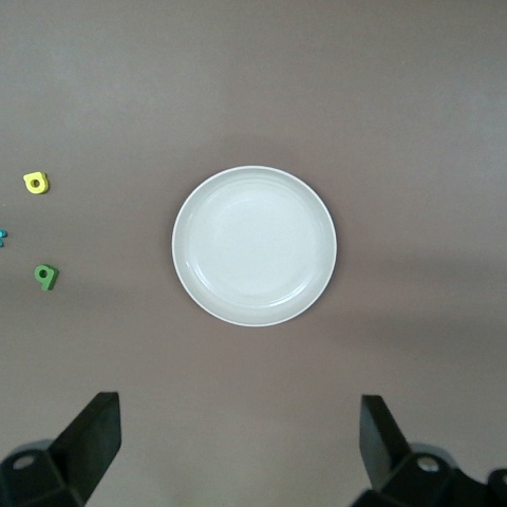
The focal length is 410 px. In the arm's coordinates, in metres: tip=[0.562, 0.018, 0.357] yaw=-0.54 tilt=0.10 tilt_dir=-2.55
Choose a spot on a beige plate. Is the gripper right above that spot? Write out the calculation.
Beige plate: at (255, 244)
Spot straight below the gripper: (271, 244)
Error right in the image ≈ -0.021 m
Error up in the image ≈ -0.001 m
Image right, in the arm's axes = (cos(yaw), sin(yaw)) = (cos(-0.54), sin(-0.54)) = (0.858, -0.514)
Image up, in the arm's axes = (-sin(yaw), cos(yaw)) = (0.514, 0.858)
Move = error right · image right + error up · image up = -0.021 · (0.858, -0.514) + (-0.001) · (0.514, 0.858) = (-0.019, 0.010) m
Goal = tip + move = (0.562, 0.018) + (-0.019, 0.010) = (0.543, 0.028) m
Length of the move = √((-0.019)² + 0.010²) = 0.021 m
Lined up (within 0.02 m)? 0.021 ≥ 0.02, so no
